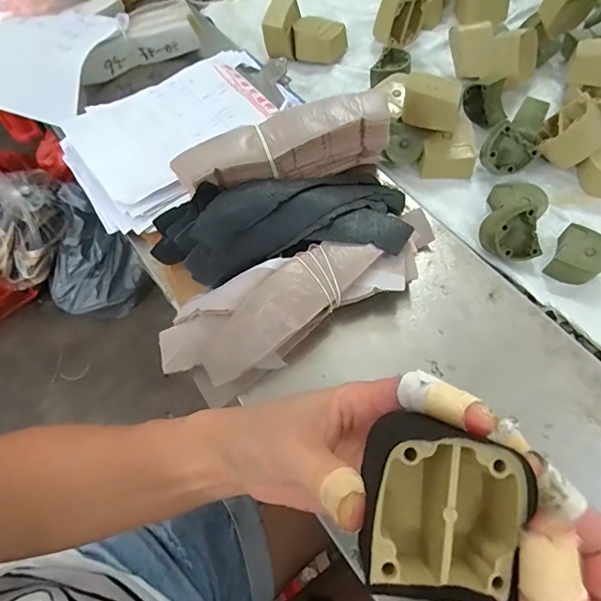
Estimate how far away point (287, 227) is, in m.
0.34
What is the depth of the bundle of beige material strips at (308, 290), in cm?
34.5
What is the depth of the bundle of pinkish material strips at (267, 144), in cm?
38.2
